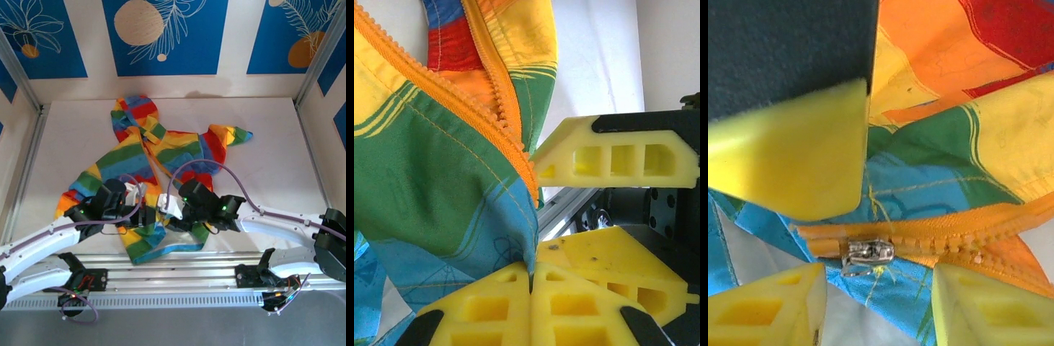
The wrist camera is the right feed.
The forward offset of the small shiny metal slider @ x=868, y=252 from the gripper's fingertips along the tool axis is 7 millimetres.
